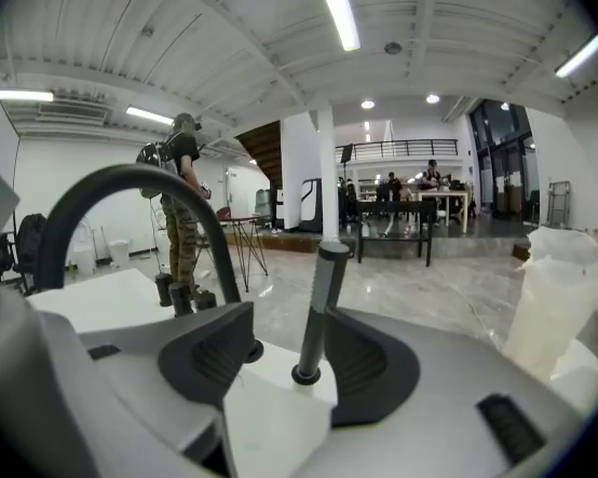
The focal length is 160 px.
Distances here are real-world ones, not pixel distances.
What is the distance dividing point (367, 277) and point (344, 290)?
0.41m

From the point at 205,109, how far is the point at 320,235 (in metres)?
3.08

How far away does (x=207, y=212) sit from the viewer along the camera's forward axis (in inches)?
7.02

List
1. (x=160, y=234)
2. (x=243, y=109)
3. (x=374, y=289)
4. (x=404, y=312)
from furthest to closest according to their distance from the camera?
(x=160, y=234) > (x=243, y=109) > (x=374, y=289) > (x=404, y=312)

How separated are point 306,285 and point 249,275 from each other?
0.74m

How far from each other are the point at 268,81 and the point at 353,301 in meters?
3.23

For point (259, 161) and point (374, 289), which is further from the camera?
point (259, 161)

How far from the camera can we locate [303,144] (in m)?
3.44

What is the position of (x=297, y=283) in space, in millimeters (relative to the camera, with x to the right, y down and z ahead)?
(-16, 494, 1794)

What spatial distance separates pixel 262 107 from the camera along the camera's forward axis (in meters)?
2.60

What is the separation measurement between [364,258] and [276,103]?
3.23 m

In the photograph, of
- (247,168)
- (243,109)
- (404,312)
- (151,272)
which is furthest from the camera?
(247,168)

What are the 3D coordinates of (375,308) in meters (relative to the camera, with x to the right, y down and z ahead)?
(0.643, 0.588, 1.278)

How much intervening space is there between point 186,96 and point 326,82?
8.027 ft

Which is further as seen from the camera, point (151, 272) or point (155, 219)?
point (155, 219)

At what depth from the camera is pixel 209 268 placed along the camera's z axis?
90.13 inches

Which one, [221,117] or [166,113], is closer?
[166,113]

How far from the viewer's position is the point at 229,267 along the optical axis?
21.3 centimetres

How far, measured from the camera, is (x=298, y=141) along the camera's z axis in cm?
322.6

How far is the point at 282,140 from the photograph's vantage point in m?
2.87

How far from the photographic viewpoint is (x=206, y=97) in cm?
201.5

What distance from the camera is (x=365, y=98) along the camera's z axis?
207.4cm

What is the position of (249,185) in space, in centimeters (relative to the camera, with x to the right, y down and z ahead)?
(-160.7, -176.4, 500.3)
